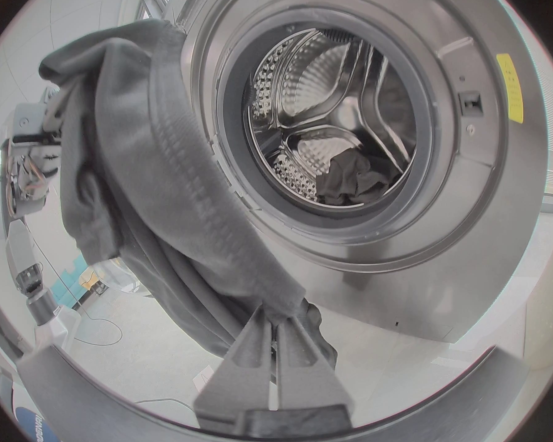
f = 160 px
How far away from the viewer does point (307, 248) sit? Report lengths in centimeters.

about 32.3 cm

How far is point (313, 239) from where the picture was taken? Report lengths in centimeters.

about 29.5 cm

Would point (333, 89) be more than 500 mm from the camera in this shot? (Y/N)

N

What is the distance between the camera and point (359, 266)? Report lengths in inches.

about 10.0 in

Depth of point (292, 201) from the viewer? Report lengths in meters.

about 0.346 m

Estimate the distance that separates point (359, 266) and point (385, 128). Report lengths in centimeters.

about 33.8 cm

